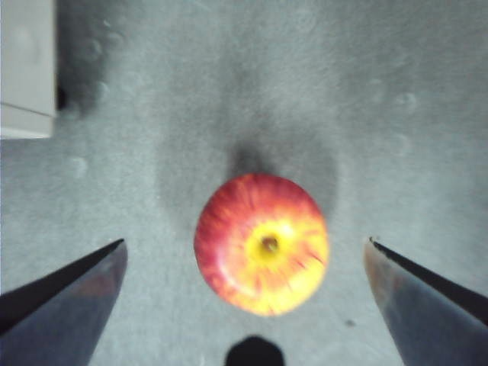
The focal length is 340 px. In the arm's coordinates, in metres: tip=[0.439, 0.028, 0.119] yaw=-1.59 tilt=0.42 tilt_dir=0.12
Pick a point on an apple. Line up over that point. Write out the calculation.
Apple: at (263, 242)
Where the gripper would land: (253, 237)
Offset right in the picture ≈ 0.005 m
Offset up in the picture ≈ -0.003 m
Picture right, in the arm's axes = (cos(yaw), sin(yaw)) = (cos(-1.59), sin(-1.59)) = (-0.019, -1.000)
Picture up, in the arm's axes = (-sin(yaw), cos(yaw)) = (1.000, -0.019)
Move = offset right × picture right + offset up × picture up = 0.005 × (-0.019, -1.000) + (-0.003) × (1.000, -0.019) = (-0.003, -0.005) m
Goal = tip + move = (0.439, 0.028) + (-0.003, -0.005) = (0.436, 0.023) m
Distance to move = √((-0.003)² + (-0.005)²) = 0.006 m
Lined up already (within 0.02 m)? 0.006 < 0.02, so yes
